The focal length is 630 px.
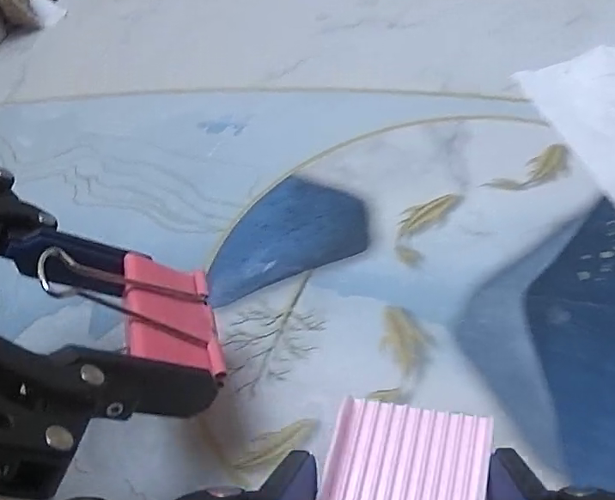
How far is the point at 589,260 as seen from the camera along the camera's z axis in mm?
260

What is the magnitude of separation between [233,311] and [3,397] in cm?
16.2

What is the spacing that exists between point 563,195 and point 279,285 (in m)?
0.142

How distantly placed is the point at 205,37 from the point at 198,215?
0.222 m

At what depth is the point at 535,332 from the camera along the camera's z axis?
240 mm

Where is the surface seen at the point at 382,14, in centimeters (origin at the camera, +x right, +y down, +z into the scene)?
(5.2, -17.9, 46.1)

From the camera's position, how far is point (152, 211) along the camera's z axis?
0.345 metres

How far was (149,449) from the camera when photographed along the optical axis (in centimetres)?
24.0

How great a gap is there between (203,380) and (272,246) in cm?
13.1

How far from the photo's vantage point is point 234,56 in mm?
457

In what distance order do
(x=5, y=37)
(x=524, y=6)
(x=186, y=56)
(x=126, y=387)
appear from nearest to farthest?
(x=126, y=387), (x=524, y=6), (x=186, y=56), (x=5, y=37)

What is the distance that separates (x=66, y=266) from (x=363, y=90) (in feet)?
0.794

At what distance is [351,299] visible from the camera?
0.272 meters

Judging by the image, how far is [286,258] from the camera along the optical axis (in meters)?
0.298

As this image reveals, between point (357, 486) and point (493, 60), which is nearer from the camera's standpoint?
point (357, 486)

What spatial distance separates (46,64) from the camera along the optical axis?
0.542 metres

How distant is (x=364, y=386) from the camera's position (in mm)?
240

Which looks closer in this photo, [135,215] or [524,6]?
[135,215]

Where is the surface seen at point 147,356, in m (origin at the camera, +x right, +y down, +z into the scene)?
(-0.046, 0.029, 0.177)

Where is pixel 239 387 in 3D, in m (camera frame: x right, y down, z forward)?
(-0.028, 0.054, 0.252)

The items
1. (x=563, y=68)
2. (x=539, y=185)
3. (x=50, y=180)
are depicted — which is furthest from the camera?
(x=50, y=180)

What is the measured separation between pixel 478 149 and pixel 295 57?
0.169m

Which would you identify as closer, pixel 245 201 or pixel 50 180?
pixel 245 201
